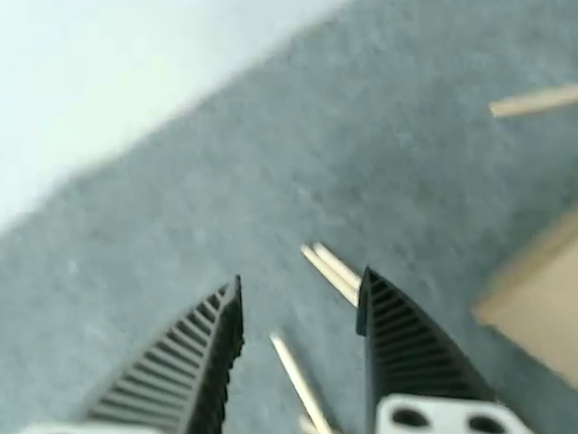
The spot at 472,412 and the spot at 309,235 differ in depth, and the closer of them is the spot at 472,412.
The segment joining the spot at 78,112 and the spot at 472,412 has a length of 12.0 inches.
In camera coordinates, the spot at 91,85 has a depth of 11.5 inches.
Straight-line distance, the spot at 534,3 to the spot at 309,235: 6.9 inches.
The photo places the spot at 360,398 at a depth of 8.3 inches.
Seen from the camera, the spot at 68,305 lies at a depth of 10.8 inches.
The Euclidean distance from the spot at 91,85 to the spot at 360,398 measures 9.8 inches.
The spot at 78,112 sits 12.0 inches from the camera.
